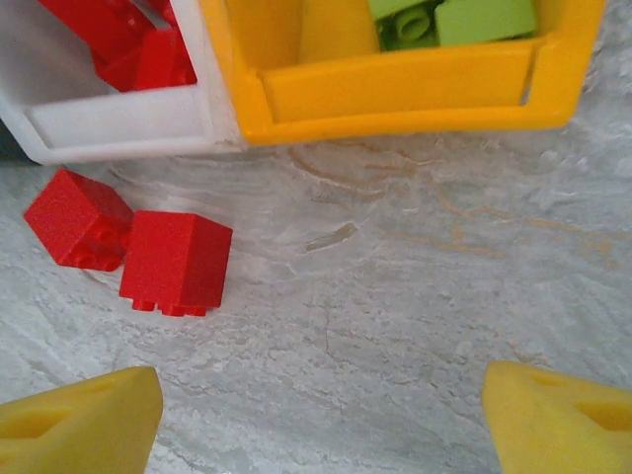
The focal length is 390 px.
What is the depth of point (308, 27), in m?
0.192
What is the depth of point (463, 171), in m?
0.161
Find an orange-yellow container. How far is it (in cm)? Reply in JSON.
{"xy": [520, 83], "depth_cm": 12.2}
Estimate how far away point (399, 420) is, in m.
0.150
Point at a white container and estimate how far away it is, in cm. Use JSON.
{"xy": [64, 116], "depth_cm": 17.4}
